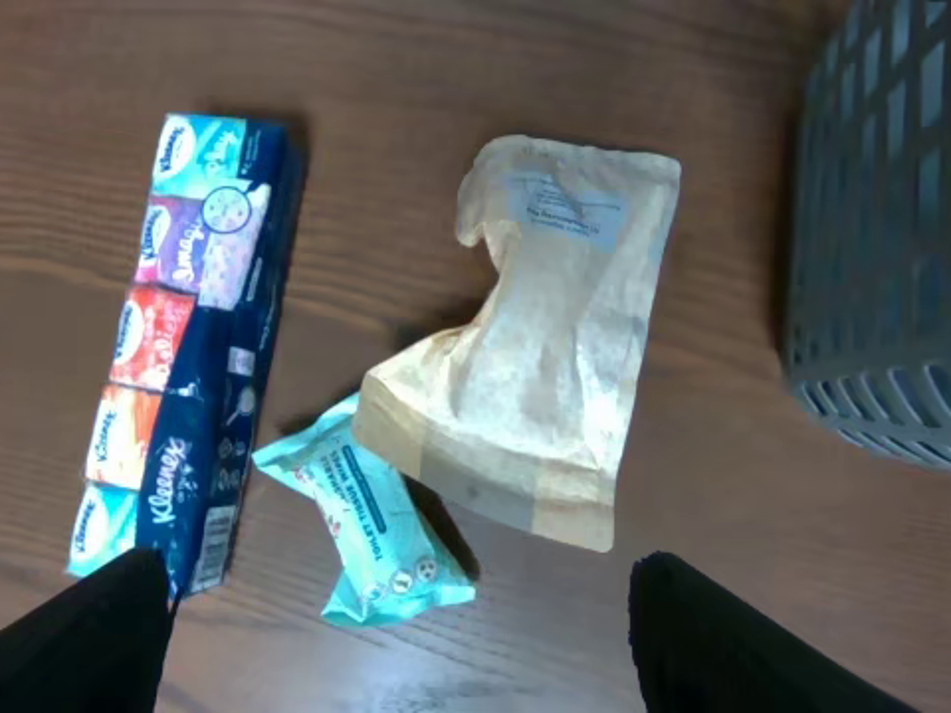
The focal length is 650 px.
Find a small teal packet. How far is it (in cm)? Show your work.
Position in the image: (363, 519)
Endpoints: (305, 429), (415, 614)
Span in the image = sqrt((415 - 305)^2 + (614 - 429)^2) = 215 px
True span ≈ 11.6 cm
Distance = focal length * true span / span in the image = 650 * 11.6 / 215 = 35.1 cm
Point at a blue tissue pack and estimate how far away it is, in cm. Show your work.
Position in the image: (189, 357)
Endpoints: (116, 339), (267, 370)
Span in the image = sqrt((267 - 116)^2 + (370 - 339)^2) = 154 px
True span ≈ 8.6 cm
Distance = focal length * true span / span in the image = 650 * 8.6 / 154 = 36.3 cm
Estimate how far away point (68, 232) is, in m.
0.43
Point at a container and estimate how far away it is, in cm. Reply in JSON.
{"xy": [922, 258], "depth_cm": 20.6}
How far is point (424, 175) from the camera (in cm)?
40.4
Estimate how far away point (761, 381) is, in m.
0.36
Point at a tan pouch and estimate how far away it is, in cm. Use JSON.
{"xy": [541, 339], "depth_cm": 34.5}
